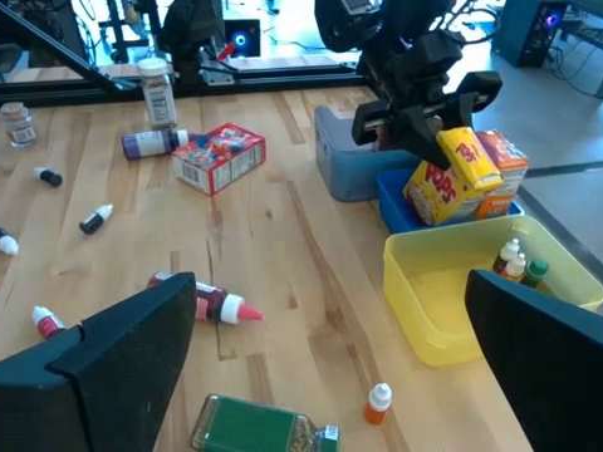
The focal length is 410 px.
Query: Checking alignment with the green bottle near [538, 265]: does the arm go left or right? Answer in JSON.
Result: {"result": "right"}
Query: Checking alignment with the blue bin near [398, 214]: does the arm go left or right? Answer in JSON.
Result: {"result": "right"}
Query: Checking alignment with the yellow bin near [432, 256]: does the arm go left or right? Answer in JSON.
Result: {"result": "right"}
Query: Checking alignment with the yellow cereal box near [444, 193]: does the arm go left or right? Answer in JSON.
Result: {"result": "right"}
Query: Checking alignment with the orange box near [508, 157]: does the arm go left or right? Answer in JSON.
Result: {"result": "right"}
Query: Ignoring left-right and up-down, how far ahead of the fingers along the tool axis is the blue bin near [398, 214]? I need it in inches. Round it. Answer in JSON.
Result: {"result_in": 14}
